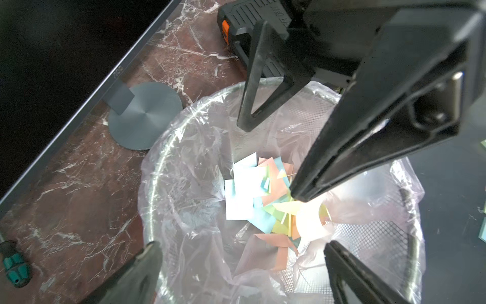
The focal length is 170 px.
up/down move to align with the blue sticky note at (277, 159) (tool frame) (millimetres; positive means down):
69
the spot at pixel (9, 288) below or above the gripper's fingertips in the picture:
below
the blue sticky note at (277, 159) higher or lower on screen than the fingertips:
higher
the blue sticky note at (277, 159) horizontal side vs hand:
right
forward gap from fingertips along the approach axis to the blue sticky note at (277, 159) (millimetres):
214
